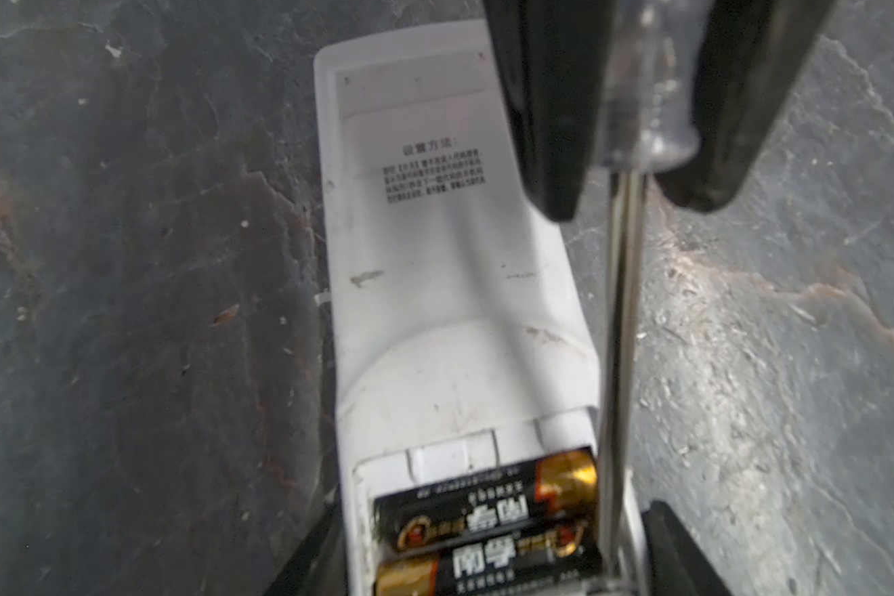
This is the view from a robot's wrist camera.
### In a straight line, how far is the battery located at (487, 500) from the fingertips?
1.3 centimeters

